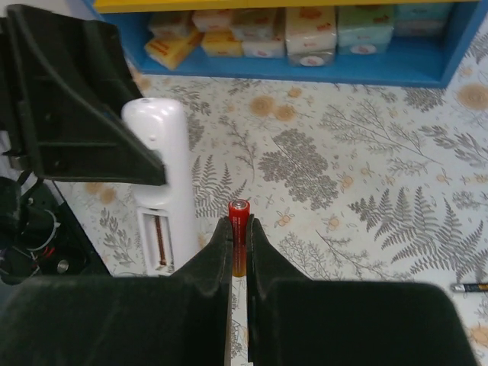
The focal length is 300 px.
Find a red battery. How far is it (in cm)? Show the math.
Position in the image: (239, 216)
Opposite edges: (239, 199), (239, 277)
Span in pixels = 277 - 199 = 78 px
Physical span ~ 3.6 cm
Depth = focal length * physical span / span in pixels = 300 * 3.6 / 78 = 13.8 cm
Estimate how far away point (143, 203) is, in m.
0.199
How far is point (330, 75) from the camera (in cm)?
44.4
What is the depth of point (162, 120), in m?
0.178
